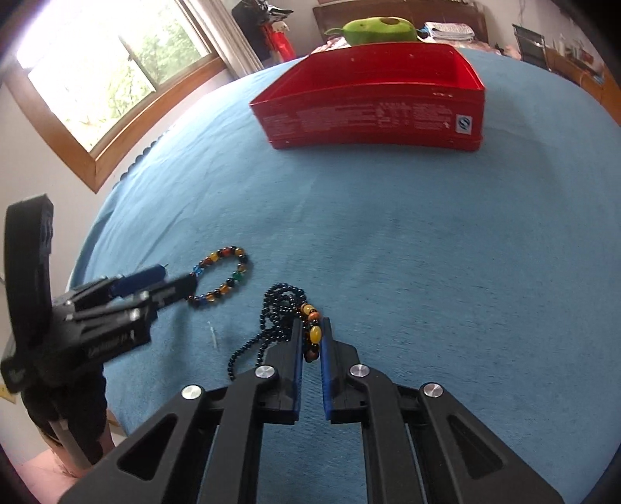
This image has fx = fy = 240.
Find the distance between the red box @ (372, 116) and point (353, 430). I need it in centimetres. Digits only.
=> 25.1
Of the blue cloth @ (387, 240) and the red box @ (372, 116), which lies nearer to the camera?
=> blue cloth
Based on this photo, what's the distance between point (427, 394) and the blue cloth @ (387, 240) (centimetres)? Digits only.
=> 11.8
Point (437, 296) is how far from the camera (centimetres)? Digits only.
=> 13.4
